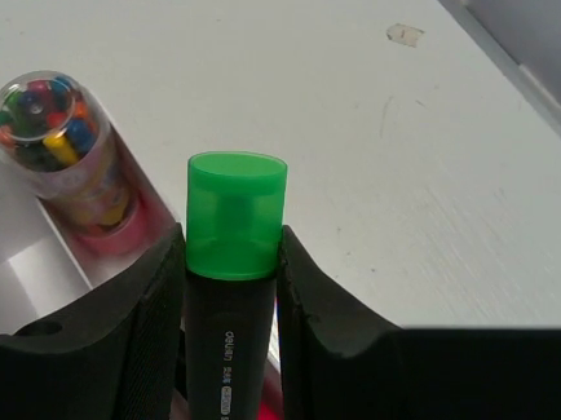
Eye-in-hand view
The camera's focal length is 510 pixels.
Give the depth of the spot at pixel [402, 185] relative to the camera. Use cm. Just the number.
38.6

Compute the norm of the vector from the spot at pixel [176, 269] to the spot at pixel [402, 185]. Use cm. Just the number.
29.6

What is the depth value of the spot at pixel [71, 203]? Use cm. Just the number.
23.9

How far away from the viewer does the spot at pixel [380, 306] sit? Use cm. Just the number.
35.4

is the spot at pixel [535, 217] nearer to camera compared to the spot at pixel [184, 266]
no

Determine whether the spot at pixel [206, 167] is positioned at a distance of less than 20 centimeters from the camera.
yes

